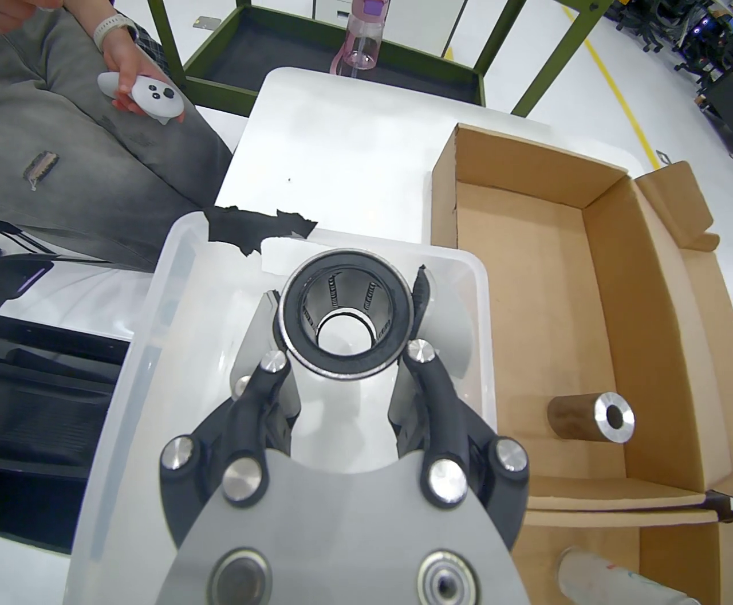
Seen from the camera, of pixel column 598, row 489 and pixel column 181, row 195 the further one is pixel column 181, row 195.
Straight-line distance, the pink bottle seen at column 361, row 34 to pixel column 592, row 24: 404 millimetres.
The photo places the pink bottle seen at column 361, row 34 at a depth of 522 millimetres.
